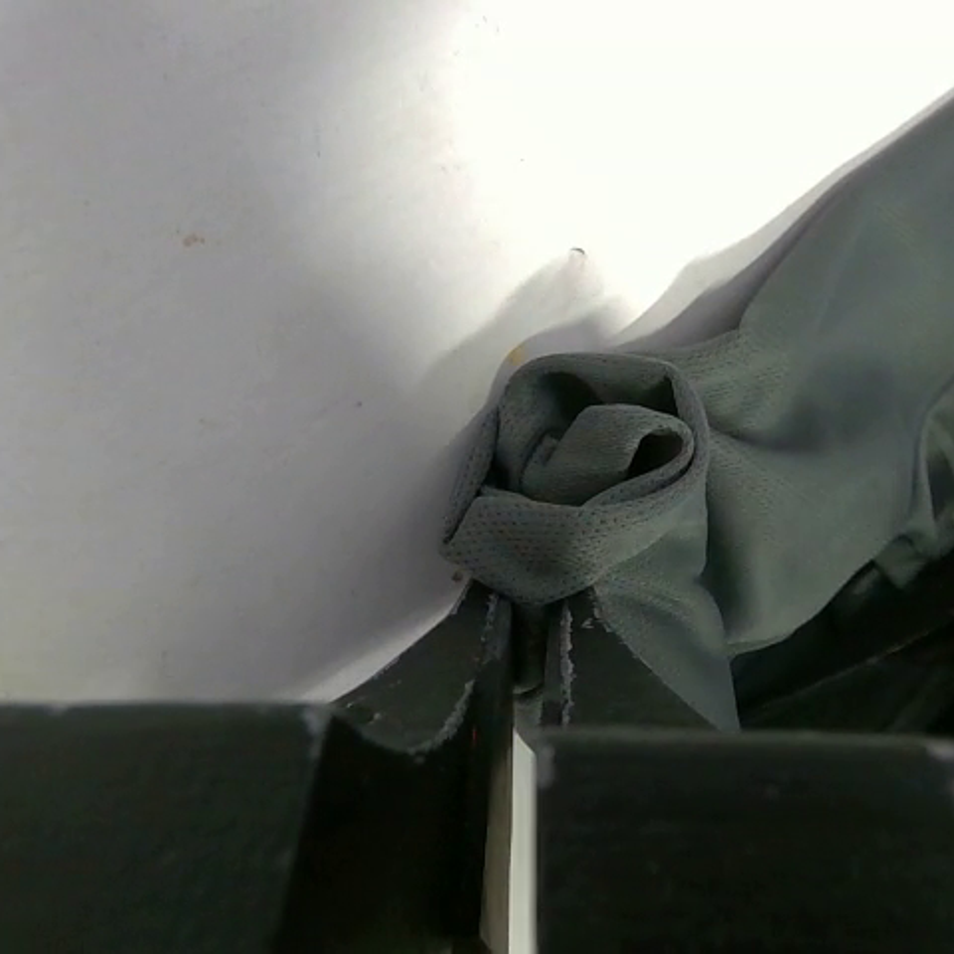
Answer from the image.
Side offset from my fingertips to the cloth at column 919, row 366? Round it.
Looks like 0.09 m right.
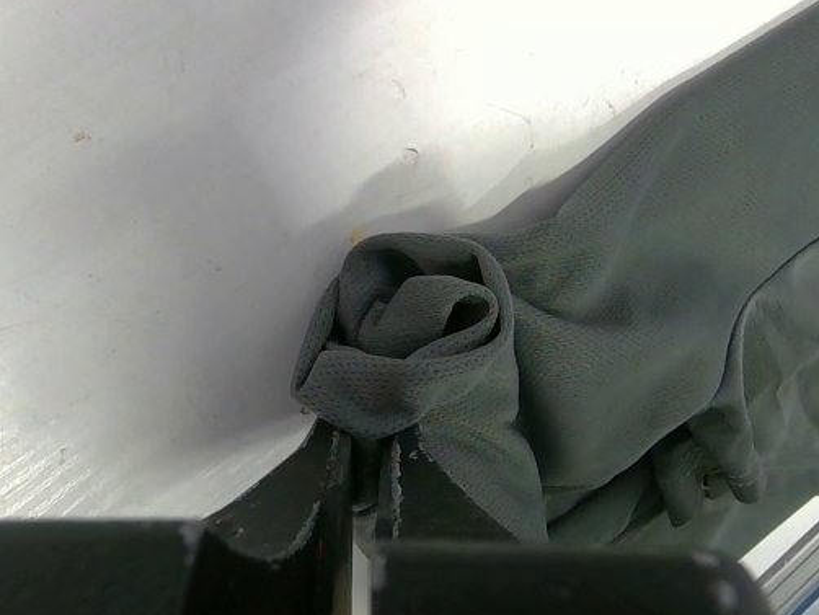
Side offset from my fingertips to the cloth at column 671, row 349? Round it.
Looks like 0.08 m right.
